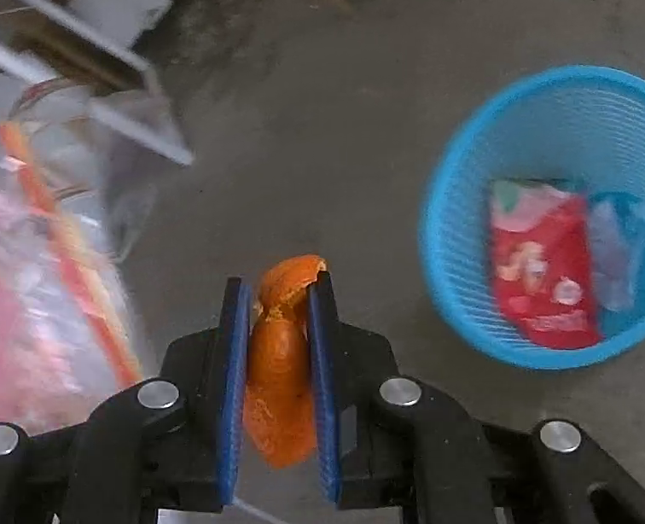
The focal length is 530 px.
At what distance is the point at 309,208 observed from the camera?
875 millimetres

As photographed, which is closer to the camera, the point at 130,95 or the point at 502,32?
the point at 502,32

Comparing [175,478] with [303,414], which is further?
[303,414]

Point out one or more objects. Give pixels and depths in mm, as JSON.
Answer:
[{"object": "blue plastic wastebasket", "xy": [459, 269], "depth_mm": 452}, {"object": "orange peel", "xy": [284, 371], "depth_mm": 113}, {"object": "red snack packet", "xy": [544, 260], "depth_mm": 491}, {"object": "bluish bag", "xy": [617, 252], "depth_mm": 483}]

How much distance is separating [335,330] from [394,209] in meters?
0.669

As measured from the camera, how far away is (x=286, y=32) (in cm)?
109.0

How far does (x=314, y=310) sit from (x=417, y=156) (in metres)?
0.681

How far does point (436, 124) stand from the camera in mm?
747

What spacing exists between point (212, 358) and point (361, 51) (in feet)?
2.990

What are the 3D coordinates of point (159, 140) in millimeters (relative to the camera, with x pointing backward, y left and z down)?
(-1154, 377, -277)

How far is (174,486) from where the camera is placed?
6.9cm

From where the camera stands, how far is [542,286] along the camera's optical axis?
48.5 cm

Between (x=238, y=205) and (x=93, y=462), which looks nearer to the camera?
(x=93, y=462)

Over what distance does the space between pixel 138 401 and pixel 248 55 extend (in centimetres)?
121.4

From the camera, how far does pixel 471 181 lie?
18.30 inches

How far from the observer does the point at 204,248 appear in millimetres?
1045

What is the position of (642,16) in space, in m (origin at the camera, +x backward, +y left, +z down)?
(-0.545, -0.434, -0.296)

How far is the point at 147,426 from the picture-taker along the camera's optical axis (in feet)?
0.241
